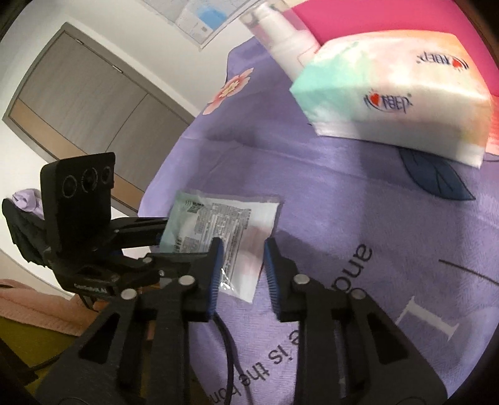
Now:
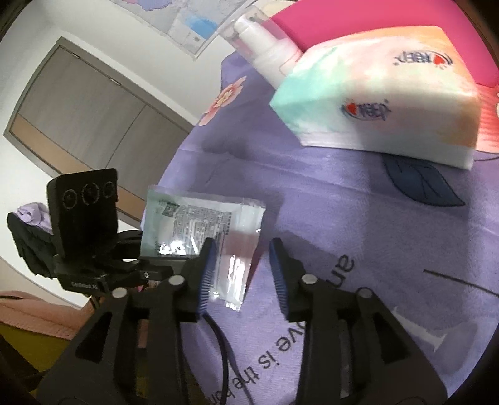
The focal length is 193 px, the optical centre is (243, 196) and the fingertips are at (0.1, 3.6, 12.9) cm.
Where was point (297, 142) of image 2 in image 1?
[313, 131]
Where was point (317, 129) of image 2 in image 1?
[336, 118]
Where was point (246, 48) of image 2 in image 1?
[265, 36]
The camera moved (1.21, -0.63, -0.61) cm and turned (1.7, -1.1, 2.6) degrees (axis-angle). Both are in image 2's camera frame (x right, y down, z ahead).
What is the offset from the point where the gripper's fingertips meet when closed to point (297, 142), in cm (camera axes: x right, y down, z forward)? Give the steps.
In image 1: (313, 131)
Lens distortion: too large to triangulate
Depth by eye ≈ 15.7 cm
Right of the camera ≈ 4.7 cm
Down from the camera ≈ -4.7 cm
From the fingertips = (right, down, depth) − fingertips = (4.7, -4.7, 15.7) − (0.1, 3.6, 12.9) = (4.6, -8.3, 2.8) cm
Between the fingers? no
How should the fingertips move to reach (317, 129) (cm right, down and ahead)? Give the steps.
In image 1: (336, 118)
Lens distortion: too large to triangulate
Depth by eye ≈ 11.2 cm
Right of the camera ≈ 4.8 cm
Down from the camera ≈ -4.3 cm
From the fingertips = (right, down, depth) − fingertips = (4.8, -4.3, 11.2) − (0.1, 3.6, 12.9) = (4.7, -7.9, -1.7) cm
Between the fingers? no
